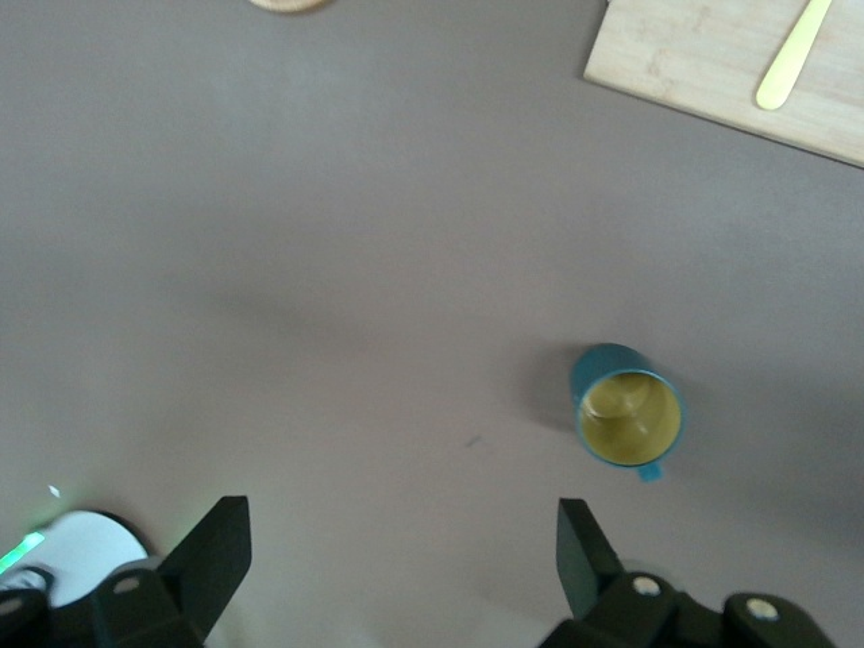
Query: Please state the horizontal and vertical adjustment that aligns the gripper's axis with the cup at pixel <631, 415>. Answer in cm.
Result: The sideways and vertical offset from the gripper's axis to the cup at pixel <631, 415> is 19.0 centimeters to the right and 4.5 centimeters down.
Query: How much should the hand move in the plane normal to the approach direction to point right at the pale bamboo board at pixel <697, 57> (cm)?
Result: Move the gripper 21.9 centimeters to the right and 25.7 centimeters up.
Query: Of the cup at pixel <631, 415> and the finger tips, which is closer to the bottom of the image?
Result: The finger tips are closer to the bottom edge than the cup at pixel <631, 415>.
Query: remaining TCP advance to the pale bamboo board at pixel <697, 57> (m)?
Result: Roughly 0.275 meters.
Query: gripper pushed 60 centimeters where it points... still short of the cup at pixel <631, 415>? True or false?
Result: False.
